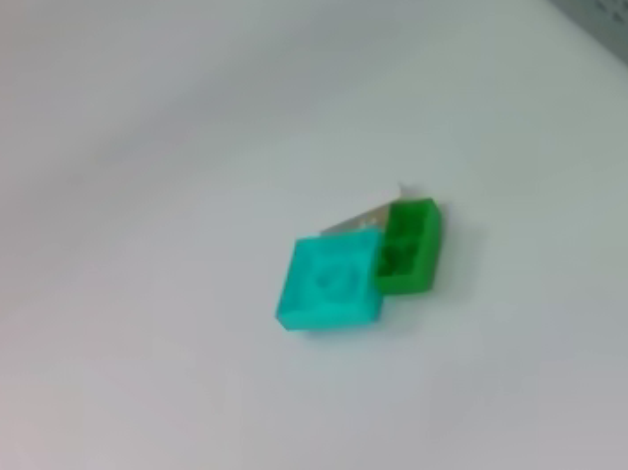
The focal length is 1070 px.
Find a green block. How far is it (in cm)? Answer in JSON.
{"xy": [410, 247], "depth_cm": 34.6}
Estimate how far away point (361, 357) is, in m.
0.34
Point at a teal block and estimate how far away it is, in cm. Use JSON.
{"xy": [330, 291], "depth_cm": 34.2}
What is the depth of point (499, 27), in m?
0.42
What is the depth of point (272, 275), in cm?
37.8
